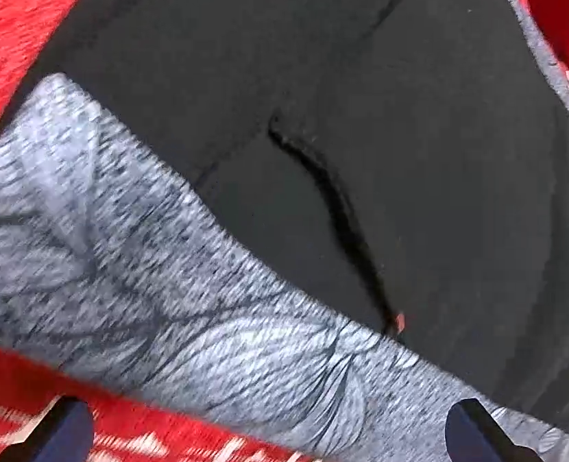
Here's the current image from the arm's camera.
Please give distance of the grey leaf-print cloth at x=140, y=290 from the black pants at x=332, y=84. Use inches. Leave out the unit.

4.0

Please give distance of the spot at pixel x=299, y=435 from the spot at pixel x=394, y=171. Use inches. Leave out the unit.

4.3

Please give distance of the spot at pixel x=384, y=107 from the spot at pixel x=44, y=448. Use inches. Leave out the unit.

6.5

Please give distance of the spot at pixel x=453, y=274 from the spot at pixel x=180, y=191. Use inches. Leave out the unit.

5.3

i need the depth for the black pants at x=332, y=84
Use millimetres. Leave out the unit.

153

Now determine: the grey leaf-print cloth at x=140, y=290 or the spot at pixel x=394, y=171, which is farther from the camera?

spot at pixel x=394, y=171

